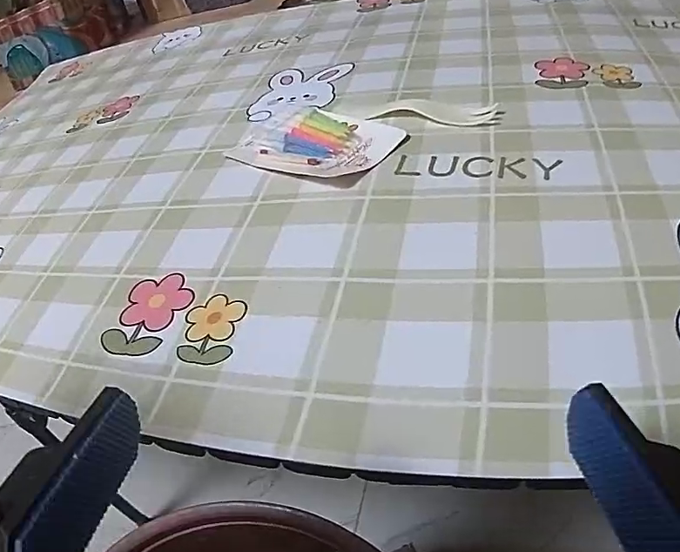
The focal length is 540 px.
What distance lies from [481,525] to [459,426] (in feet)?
1.656

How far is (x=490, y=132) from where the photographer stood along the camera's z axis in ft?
1.000

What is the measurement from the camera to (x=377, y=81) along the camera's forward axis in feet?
1.271

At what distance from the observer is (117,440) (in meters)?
0.101

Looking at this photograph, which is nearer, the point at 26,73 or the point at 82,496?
the point at 82,496

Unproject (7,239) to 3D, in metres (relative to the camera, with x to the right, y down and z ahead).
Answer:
(-0.252, -0.024, 0.350)

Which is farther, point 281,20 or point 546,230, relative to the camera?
point 281,20

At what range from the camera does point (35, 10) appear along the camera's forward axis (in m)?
0.704

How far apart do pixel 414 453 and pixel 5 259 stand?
31.1 cm

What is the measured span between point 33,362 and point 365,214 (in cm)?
19.3

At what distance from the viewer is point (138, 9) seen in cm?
91.0

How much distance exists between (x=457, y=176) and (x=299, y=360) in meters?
0.135

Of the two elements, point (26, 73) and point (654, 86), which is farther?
point (26, 73)

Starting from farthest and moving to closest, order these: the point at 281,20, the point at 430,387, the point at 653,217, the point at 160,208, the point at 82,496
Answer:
the point at 281,20
the point at 160,208
the point at 653,217
the point at 430,387
the point at 82,496

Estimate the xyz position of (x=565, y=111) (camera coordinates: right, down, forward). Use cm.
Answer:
(14.2, -10.3, 30.6)

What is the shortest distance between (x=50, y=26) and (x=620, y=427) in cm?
94.0

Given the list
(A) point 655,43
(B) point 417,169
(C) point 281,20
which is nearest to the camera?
(B) point 417,169

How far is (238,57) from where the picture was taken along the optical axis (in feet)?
1.648

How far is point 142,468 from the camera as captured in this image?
0.752 metres

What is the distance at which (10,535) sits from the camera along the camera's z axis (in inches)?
2.52

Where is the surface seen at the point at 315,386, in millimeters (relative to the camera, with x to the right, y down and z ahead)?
(-10, 43, 205)

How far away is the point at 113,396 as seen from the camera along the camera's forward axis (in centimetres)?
10.4

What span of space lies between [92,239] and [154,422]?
16.1 cm
